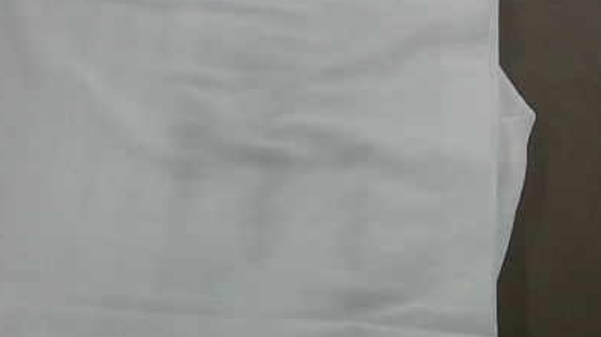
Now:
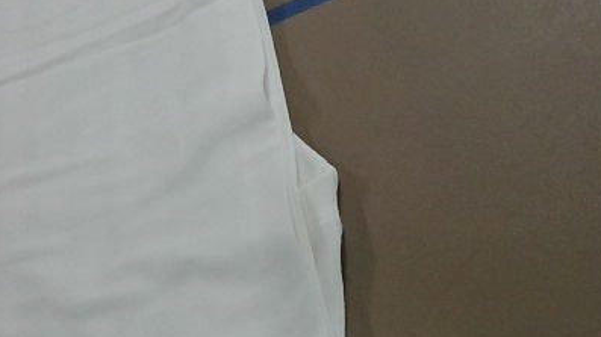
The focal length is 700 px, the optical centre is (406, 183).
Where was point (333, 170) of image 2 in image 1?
[532, 113]
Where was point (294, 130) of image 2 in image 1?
[500, 62]
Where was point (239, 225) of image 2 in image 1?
[426, 131]
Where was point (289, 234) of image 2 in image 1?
[476, 158]
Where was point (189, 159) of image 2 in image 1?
[389, 49]
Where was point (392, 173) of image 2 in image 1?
[589, 137]
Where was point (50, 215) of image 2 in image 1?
[227, 48]
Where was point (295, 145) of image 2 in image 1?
[499, 77]
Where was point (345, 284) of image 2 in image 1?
[516, 224]
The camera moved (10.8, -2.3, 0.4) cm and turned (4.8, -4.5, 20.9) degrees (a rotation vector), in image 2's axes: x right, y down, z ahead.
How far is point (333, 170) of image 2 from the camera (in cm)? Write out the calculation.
Match in image 1: (532, 113)
Lens distortion: small
With the camera's turn undone = (532, 113) rotated by (-4.8, 4.5, -20.9) degrees = (564, 119)
Disparity in x = 564 - 333 = 231 px
Pixels from centre = 564 - 406 = 158 px
Depth = (focal length * move right - pixels from centre * move ahead) / disparity = (700 * 10.8 - 158 * 0.4) / 231 = (7560 - 63.2) / 231 = 7496.8 / 231 = 32.5 cm
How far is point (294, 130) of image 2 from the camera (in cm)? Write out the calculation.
Match in image 1: (500, 62)
Lens distortion: small
With the camera's turn undone = (500, 62) rotated by (-4.8, 4.5, -20.9) degrees = (515, 84)
Disparity in x = 515 - 294 = 221 px
Pixels from centre = 515 - 406 = 109 px
Depth = (focal length * move right - pixels from centre * move ahead) / disparity = (700 * 10.8 - 109 * 0.4) / 221 = (7560 - 43.6) / 221 = 7516.4 / 221 = 34.0 cm
